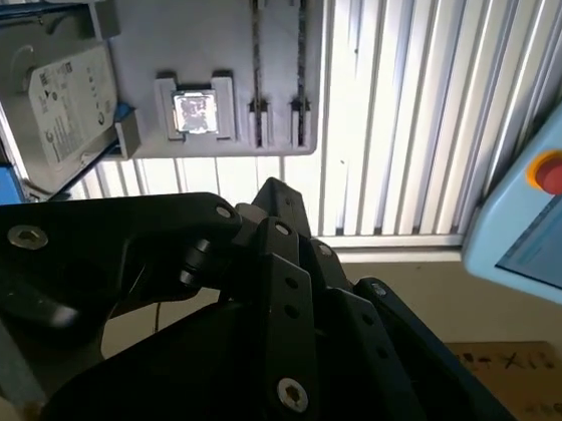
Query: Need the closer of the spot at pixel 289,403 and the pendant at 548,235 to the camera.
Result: the spot at pixel 289,403
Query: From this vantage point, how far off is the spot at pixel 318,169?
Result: about 38.3 cm
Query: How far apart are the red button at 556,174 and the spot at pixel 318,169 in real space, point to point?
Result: about 19.7 cm
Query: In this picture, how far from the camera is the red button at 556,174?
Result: about 33.2 cm
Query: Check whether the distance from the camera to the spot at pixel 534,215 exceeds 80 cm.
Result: no
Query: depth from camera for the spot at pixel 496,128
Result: about 36.4 cm
